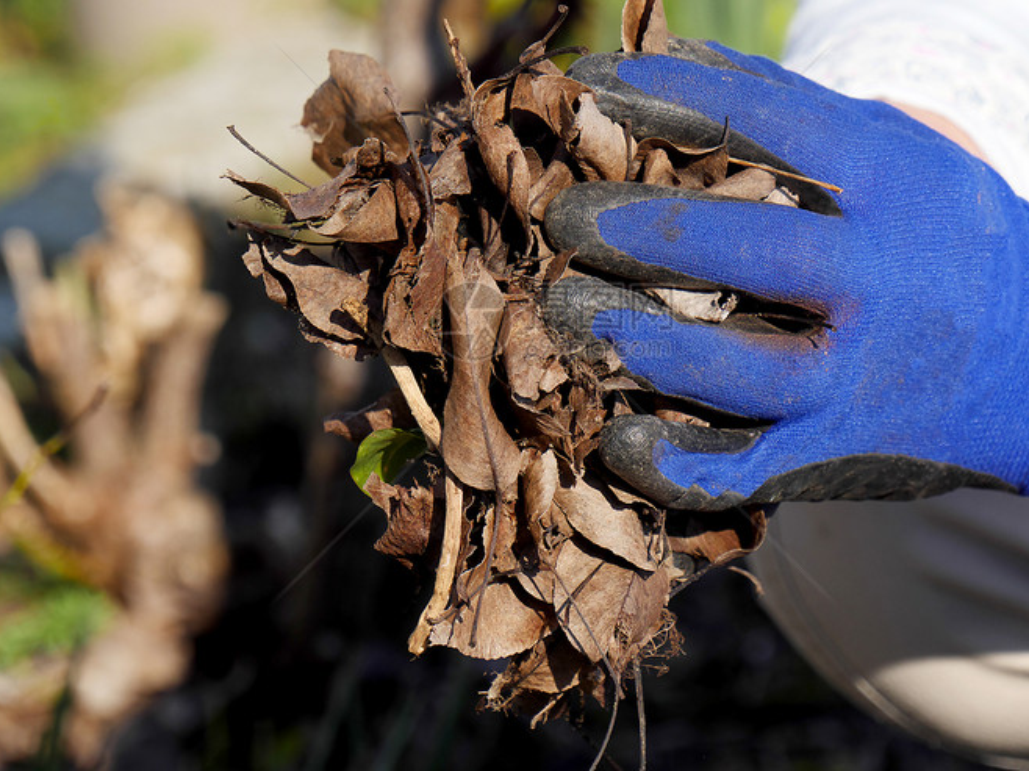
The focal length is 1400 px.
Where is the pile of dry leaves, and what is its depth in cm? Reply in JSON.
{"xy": [494, 360], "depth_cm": 42.7}
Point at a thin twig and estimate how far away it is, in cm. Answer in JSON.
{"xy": [441, 565], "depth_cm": 43.3}
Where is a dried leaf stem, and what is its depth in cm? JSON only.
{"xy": [413, 396], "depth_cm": 44.0}
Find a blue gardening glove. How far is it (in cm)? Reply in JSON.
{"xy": [884, 279], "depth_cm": 45.5}
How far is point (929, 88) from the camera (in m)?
0.57
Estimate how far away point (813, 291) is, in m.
0.45
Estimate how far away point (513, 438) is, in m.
0.43
